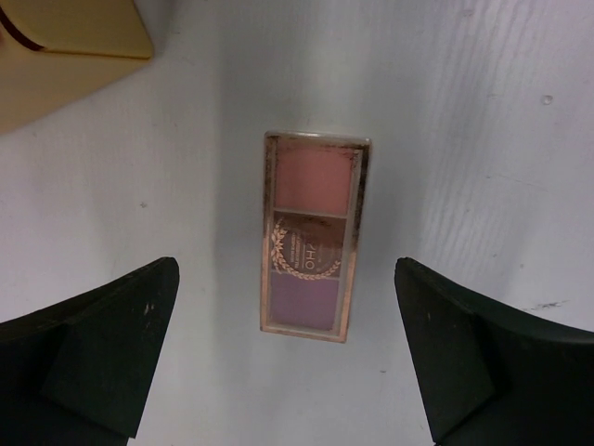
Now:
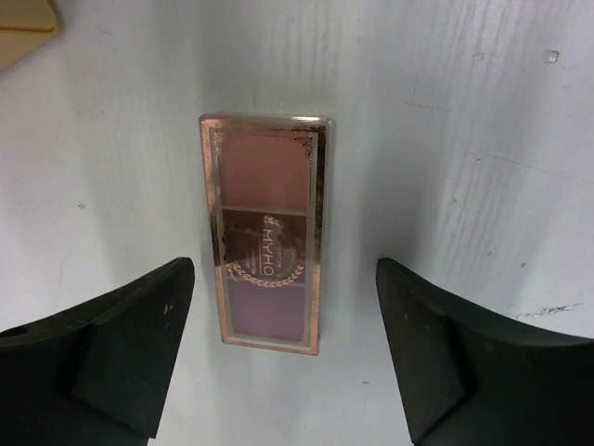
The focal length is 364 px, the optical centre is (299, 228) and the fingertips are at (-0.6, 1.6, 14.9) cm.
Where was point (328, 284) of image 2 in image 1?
[359, 279]
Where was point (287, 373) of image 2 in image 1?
[315, 360]
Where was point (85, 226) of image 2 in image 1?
[144, 223]
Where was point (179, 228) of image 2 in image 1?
[232, 225]
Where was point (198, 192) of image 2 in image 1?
[254, 196]
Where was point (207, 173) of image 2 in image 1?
[267, 179]
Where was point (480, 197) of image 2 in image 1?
[488, 208]
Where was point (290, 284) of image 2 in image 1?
[326, 278]
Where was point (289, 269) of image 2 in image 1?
[328, 264]
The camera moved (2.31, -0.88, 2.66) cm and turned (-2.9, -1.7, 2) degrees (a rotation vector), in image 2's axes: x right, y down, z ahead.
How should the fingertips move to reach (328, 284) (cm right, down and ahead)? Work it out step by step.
Same point in image 1: (359, 279)
Lens distortion: small
With the camera's turn undone = (359, 279) rotated by (2.9, 1.7, -2) degrees = (371, 258)
Disparity in x = 371 - 328 = 43 px
Pixels from centre = 371 - 299 = 72 px
Depth = (focal length * move right - pixels from centre * move ahead) / disparity = (364 * 2.31 - 72 * 2.66) / 43 = (840.84 - 191.52) / 43 = 649.32 / 43 = 15.1 cm
Right of the camera = (x - centre x) * depth / focal length = (328 - 299) * 15.1 / 364 = 1.2 cm
Down from the camera = (y - centre y) * depth / focal length = (284 - 228) * 15.1 / 364 = 2.3 cm
Offset = (right, down, depth) - fingertips = (1.2, 2.3, 15.1) - (-0.6, 1.6, 14.9) = (1.8, 0.7, 0.2) cm
Between the fingers? yes
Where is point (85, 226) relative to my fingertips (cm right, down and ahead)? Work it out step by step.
Same point in image 1: (144, 223)
Lens distortion: small
With the camera's turn undone = (144, 223) rotated by (2.9, 1.7, -2) degrees = (156, 210)
Disparity in x = 156 - 85 = 71 px
Pixels from centre = 156 - 299 = -143 px
Depth = (focal length * move right - pixels from centre * move ahead) / disparity = (364 * 2.31 - (-143) * 2.66) / 71 = (840.84 - (-380.38)) / 71 = 1221.22 / 71 = 17.2 cm
Right of the camera = (x - centre x) * depth / focal length = (85 - 299) * 17.2 / 364 = -10.1 cm
Down from the camera = (y - centre y) * depth / focal length = (226 - 228) * 17.2 / 364 = -0.1 cm
Offset = (right, down, depth) - fingertips = (-10.1, -0.1, 17.2) - (-0.6, 1.6, 14.9) = (-9.5, -1.7, 2.3) cm
Between the fingers? no
